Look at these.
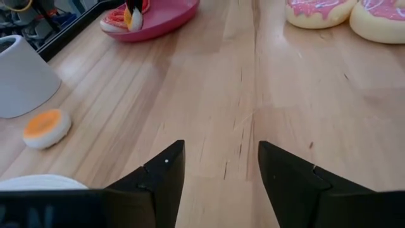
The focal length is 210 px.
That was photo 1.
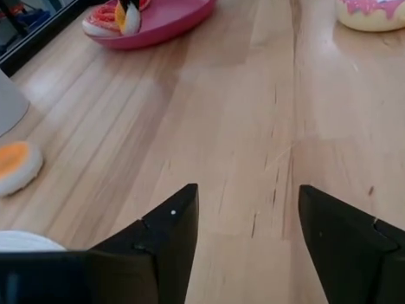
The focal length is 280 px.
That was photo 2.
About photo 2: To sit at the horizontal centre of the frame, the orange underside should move right.
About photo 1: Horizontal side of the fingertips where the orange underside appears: left
